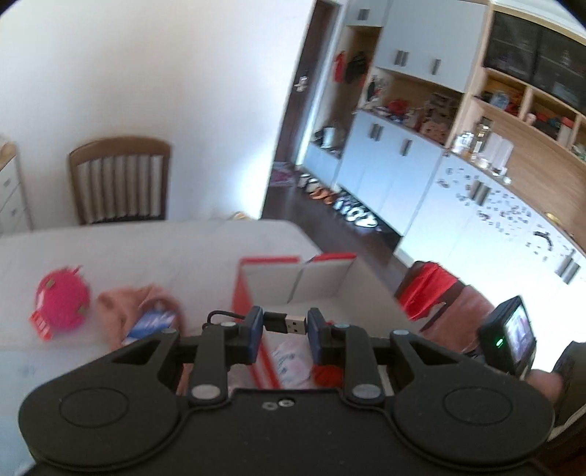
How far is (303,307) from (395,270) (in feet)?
5.64

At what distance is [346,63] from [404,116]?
0.98 metres

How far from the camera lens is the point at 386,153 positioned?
83.37 inches

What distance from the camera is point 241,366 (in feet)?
1.18

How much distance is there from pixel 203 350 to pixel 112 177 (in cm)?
118.4

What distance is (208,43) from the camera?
0.86 metres

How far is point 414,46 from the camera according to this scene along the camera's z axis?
5.261 feet

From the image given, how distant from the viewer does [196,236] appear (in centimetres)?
57.1

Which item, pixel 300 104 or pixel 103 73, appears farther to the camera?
pixel 300 104

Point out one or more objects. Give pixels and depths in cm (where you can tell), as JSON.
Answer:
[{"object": "pink cloth", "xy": [128, 300], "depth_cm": 35.1}, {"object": "open red-and-white box", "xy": [253, 293]}, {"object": "USB cable", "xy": [293, 325]}, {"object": "pink plush fruit", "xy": [62, 300], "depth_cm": 27.8}, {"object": "blue-and-white pack", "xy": [152, 324], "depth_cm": 32.2}]

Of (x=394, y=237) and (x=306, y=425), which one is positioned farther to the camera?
(x=394, y=237)

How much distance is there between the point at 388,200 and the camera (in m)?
2.19

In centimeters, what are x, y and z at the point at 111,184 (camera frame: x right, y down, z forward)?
(-75.9, -27.7, 97.2)

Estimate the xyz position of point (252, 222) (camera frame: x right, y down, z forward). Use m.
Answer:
(-0.088, -0.067, 0.669)

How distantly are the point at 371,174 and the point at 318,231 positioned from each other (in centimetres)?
73.7

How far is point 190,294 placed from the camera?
0.44 meters

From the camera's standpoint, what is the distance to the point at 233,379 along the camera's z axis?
34.0 centimetres

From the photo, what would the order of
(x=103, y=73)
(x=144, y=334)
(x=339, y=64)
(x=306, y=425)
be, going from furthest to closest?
(x=339, y=64)
(x=103, y=73)
(x=144, y=334)
(x=306, y=425)
